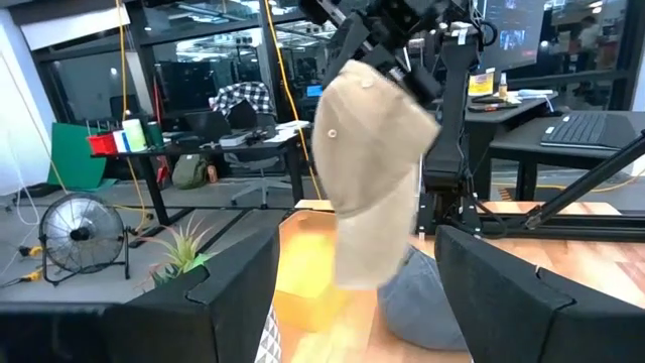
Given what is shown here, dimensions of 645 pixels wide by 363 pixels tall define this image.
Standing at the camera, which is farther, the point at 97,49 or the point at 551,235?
the point at 97,49

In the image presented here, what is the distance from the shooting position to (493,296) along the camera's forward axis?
0.238 feet

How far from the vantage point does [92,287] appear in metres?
2.22

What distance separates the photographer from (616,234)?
0.62 metres

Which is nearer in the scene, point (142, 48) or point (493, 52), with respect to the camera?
point (493, 52)

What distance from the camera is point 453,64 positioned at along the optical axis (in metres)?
0.64

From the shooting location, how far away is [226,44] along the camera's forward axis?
4.04m

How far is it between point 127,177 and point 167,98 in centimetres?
125.0

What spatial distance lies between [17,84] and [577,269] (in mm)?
5606

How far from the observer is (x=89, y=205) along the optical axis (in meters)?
2.32

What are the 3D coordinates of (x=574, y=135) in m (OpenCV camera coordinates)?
(0.809, -0.159, 1.046)

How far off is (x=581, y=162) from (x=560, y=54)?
2972 mm

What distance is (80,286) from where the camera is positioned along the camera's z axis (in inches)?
88.63

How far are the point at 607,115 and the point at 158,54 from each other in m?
4.60

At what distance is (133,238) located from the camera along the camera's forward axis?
9.393ft

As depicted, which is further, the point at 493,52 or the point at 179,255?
the point at 493,52

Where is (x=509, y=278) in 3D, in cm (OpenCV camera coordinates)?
(3.9, 2.0, 6.9)

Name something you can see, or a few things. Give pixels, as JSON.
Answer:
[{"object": "tan cap", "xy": [373, 172]}]
